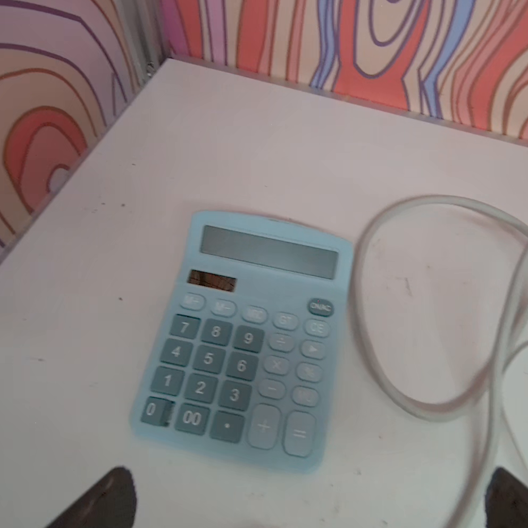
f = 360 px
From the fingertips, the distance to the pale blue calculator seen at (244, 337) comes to 0.142m.
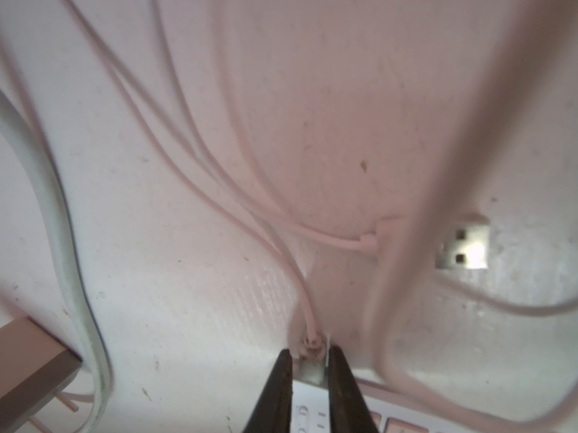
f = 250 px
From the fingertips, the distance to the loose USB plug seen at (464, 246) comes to 0.066m.
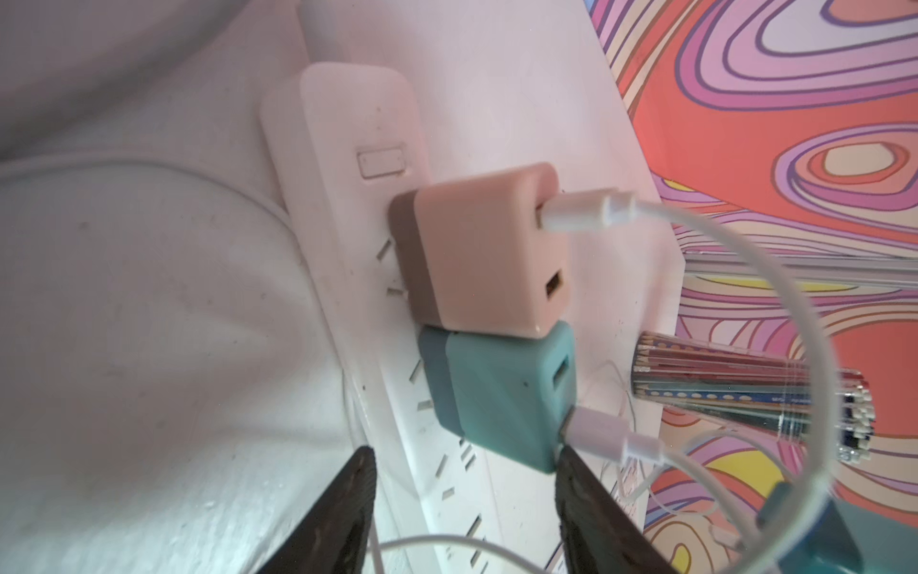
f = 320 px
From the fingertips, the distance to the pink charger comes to 0.059m.
